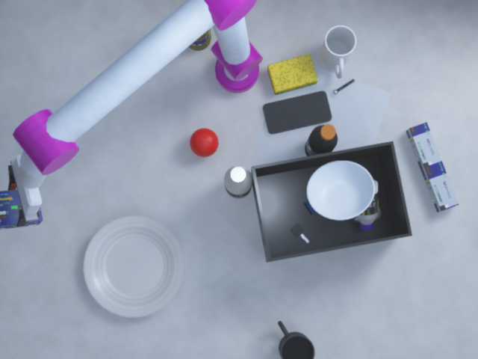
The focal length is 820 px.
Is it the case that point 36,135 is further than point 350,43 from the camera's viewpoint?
No

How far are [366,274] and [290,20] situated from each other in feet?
2.00

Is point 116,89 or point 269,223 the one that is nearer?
point 116,89

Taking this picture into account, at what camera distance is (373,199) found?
1734mm

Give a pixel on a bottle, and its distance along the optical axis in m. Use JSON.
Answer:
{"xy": [238, 182], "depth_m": 1.636}

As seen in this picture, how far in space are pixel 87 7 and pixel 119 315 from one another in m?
0.71

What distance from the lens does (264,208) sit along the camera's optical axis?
73.07 inches

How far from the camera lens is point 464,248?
1.85 meters

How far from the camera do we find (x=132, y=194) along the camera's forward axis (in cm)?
186.3

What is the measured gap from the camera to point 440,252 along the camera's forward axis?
1.85 meters

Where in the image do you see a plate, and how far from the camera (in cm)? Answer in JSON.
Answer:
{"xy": [134, 266], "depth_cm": 184.1}

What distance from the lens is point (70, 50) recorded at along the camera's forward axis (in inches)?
74.80

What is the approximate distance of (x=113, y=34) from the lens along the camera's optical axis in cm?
190.4

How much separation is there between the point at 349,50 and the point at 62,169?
28.02 inches

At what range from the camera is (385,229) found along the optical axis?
1850 millimetres

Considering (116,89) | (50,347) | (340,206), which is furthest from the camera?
(50,347)

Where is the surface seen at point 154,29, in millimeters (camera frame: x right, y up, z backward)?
(-137, 241, -1318)

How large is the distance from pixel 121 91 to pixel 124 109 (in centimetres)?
55.4

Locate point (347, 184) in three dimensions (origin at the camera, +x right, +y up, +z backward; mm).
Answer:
(231, -10, -1739)
